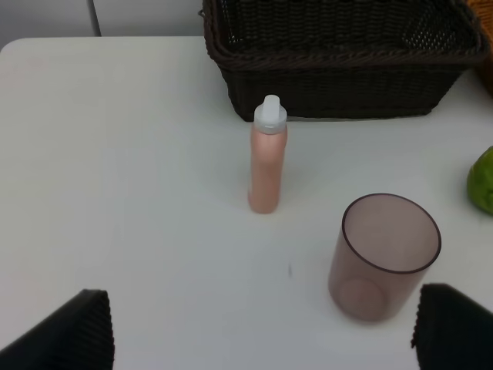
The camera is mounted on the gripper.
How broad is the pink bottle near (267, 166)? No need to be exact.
3 centimeters
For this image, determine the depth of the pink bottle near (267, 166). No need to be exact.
42 centimeters
